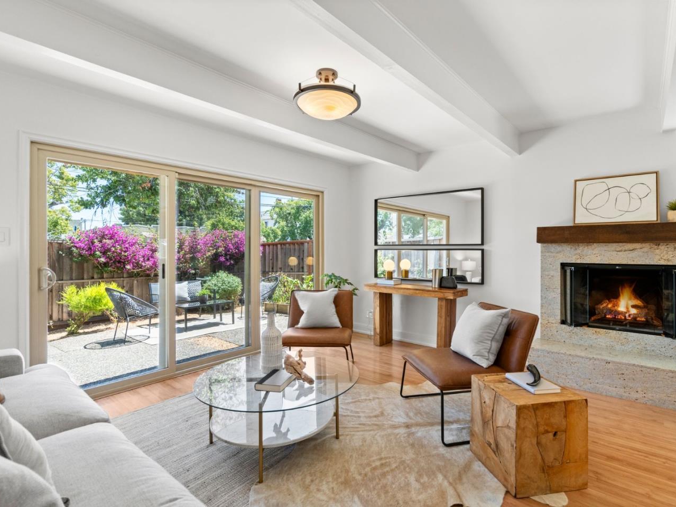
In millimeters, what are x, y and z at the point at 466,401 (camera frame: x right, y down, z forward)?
(1033, 1181, 2867)

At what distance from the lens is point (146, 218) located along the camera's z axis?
3.37m

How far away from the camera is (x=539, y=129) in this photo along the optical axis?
12.0 ft

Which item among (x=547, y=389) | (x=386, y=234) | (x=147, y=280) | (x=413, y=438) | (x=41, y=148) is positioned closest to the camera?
(x=547, y=389)

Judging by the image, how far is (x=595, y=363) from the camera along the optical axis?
9.77 ft

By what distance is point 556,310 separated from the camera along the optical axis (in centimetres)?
352

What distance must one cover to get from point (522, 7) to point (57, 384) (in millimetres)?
3251

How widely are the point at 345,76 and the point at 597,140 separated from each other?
2508mm

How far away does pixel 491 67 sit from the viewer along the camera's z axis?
2503 millimetres

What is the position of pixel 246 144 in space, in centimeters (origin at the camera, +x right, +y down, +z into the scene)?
(-98, -118, 396)

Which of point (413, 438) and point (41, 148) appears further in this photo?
point (41, 148)

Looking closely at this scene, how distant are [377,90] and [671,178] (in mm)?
2625

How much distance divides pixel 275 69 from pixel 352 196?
289 cm

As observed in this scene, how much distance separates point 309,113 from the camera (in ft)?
7.85

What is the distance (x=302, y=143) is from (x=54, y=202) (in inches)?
91.1

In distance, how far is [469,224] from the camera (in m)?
4.20

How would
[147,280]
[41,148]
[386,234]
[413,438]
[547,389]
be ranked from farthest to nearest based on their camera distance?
[386,234] > [147,280] > [41,148] > [413,438] > [547,389]

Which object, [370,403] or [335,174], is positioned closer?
[370,403]

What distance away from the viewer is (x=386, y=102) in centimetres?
313

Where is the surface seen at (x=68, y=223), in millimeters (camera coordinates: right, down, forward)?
(-2144, -241, 2976)

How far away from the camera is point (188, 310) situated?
3.63 metres

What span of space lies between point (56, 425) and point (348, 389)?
1.40 meters
